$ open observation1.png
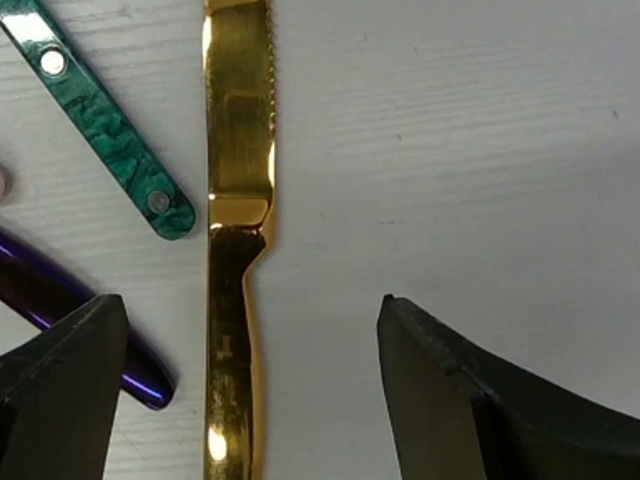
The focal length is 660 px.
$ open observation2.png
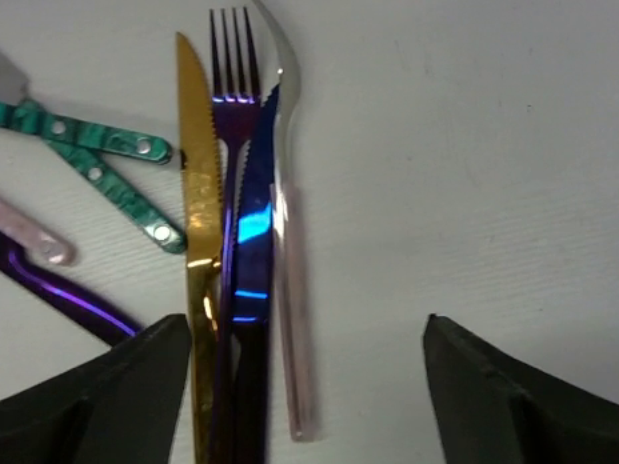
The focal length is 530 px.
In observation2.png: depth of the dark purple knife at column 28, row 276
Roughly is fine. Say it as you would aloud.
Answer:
twenty-six centimetres
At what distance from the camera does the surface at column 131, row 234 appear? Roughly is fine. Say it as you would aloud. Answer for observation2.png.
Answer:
twenty-five centimetres
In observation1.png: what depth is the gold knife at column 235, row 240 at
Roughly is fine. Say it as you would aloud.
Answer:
eighteen centimetres
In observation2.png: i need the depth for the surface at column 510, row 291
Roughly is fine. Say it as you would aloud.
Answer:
twenty-two centimetres
